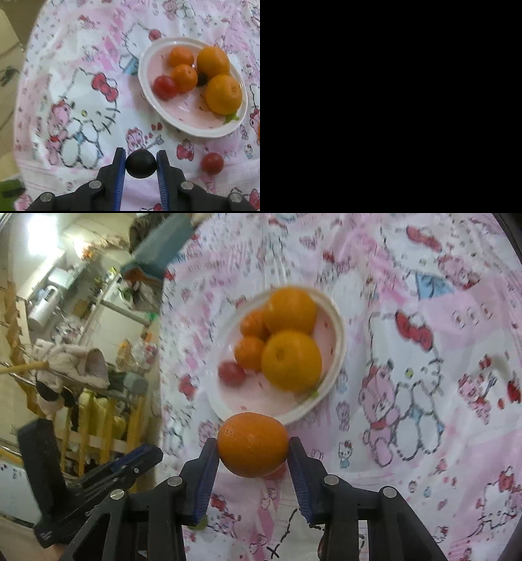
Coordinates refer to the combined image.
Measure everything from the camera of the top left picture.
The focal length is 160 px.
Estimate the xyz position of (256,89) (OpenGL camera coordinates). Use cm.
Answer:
(24.6, 3.4, -24.7)

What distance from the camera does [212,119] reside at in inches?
9.11

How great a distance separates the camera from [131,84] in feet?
0.80

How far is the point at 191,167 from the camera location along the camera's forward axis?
19.8cm

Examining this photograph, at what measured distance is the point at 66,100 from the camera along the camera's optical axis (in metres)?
0.21

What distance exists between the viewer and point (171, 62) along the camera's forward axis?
26.5 cm

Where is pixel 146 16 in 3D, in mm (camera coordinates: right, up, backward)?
(33, 199, -324)

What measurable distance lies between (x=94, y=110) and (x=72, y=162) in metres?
0.07

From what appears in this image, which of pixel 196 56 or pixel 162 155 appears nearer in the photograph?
pixel 162 155

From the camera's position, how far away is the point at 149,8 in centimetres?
34.1

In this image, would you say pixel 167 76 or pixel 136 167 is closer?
pixel 136 167

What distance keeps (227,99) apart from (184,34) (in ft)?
0.59

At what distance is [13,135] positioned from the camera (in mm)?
241

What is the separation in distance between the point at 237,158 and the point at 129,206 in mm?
178

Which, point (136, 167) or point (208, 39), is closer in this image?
point (136, 167)

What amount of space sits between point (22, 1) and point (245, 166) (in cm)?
88.1

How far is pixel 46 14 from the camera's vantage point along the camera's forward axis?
28.7 centimetres
